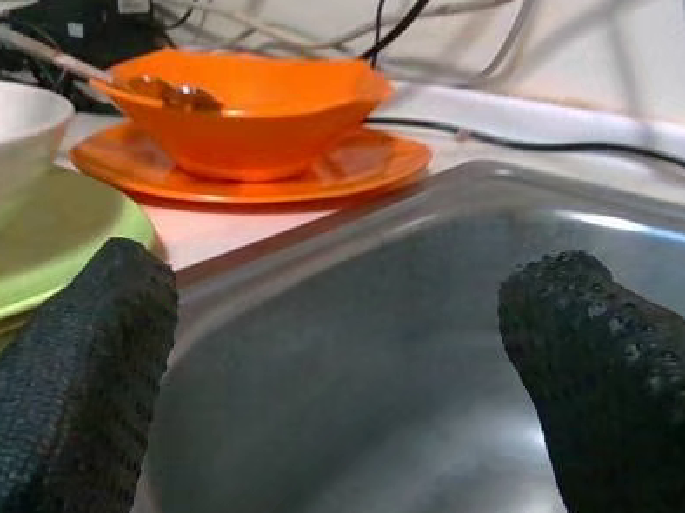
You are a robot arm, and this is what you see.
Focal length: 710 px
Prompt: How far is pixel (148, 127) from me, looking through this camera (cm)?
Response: 38.5 cm

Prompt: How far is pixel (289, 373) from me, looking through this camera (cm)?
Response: 32.8 cm

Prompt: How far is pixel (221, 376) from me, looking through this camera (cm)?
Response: 28.3 cm

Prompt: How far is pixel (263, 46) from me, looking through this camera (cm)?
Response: 68.3 cm

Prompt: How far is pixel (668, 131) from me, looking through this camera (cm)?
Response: 48.7 cm

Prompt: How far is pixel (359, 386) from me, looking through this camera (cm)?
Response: 38.0 cm

